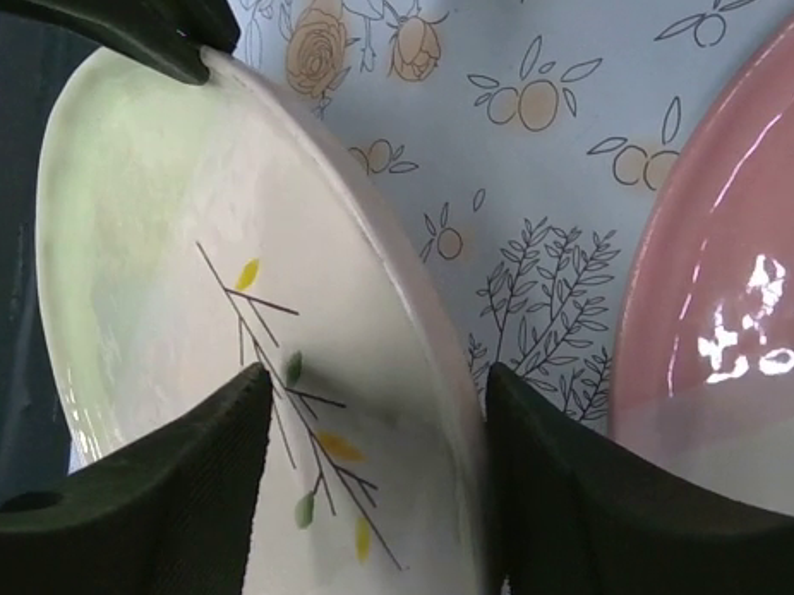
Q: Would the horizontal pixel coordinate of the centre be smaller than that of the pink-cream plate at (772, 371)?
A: Yes
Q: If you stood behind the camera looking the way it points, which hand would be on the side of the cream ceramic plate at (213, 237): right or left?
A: Left
